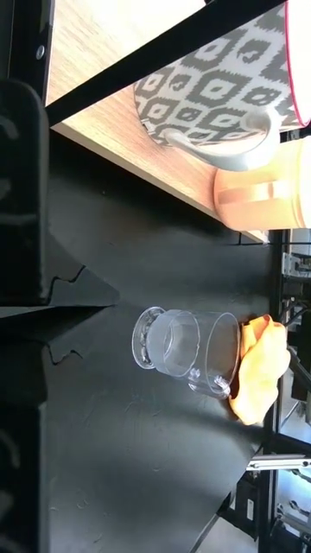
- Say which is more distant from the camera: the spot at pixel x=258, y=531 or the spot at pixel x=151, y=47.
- the spot at pixel x=258, y=531
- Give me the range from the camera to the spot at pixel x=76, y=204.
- 21.8 centimeters
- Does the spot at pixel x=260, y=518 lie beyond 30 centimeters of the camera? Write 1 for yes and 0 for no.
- 1
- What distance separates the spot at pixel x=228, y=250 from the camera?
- 44.6 centimeters
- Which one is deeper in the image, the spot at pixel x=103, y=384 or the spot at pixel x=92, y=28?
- the spot at pixel x=103, y=384
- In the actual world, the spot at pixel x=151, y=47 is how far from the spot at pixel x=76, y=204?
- 13.3 centimeters
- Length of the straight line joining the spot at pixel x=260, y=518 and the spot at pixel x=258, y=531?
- 3.2 centimeters
